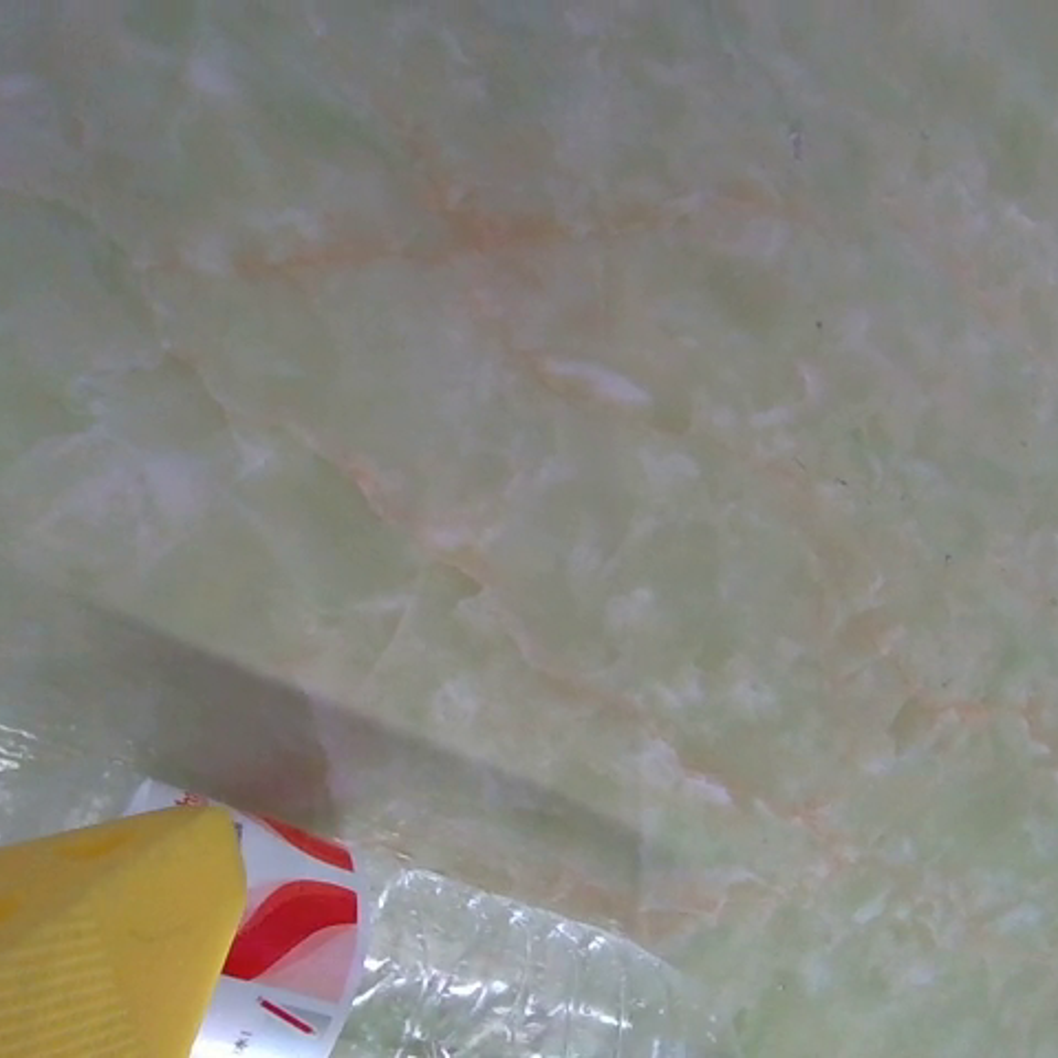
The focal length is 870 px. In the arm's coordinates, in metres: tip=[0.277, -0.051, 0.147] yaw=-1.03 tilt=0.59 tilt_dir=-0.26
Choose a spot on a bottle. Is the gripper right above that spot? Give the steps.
Bottle: pixel (472, 975)
Going straight down, the gripper lands at: (434, 589)
Offset right in the image: about 0.009 m
Offset up in the image: about -0.107 m
Image right, in the arm's axes = (cos(yaw), sin(yaw)) = (cos(-1.03), sin(-1.03)) = (0.515, -0.857)
Image up, in the arm's axes = (-sin(yaw), cos(yaw)) = (0.857, 0.515)
Move = offset right * image right + offset up * image up = 0.009 * (0.515, -0.857) + (-0.107) * (0.857, 0.515) = (-0.087, -0.063) m
Target = tip + move = (0.277, -0.051) + (-0.087, -0.063) = (0.190, -0.114) m
Length of the move = sqrt((-0.087)^2 + (-0.063)^2) = 0.107 m
Lined up (within 0.02 m)? 0.107 >= 0.02, so no
